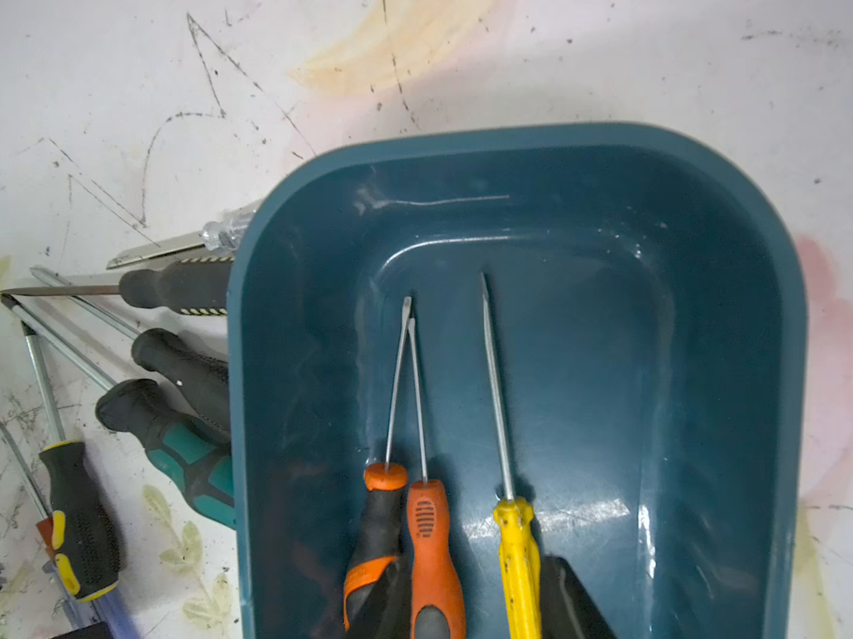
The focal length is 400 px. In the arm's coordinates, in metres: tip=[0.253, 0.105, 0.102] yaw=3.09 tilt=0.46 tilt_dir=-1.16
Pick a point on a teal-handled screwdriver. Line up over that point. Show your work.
Teal-handled screwdriver: pixel (186, 453)
Spot straight below the gripper: (517, 462)
Offset right in the image: about -0.154 m
Offset up in the image: about -0.001 m
Image right, in the arm's axes = (cos(yaw), sin(yaw)) = (cos(3.09), sin(3.09)) = (-0.999, 0.052)
Image up, in the arm's axes = (-sin(yaw), cos(yaw)) = (-0.052, -0.999)
Move = offset right * image right + offset up * image up = -0.154 * (-0.999, 0.052) + (-0.001) * (-0.052, -0.999) = (0.154, -0.007) m
New position = tip + move = (0.253, 0.105) + (0.154, -0.007) = (0.407, 0.098) m
Length of the move = sqrt(0.154^2 + (-0.007)^2) = 0.154 m
Lined up before the move (within 0.02 m)? 0.154 >= 0.02, so no
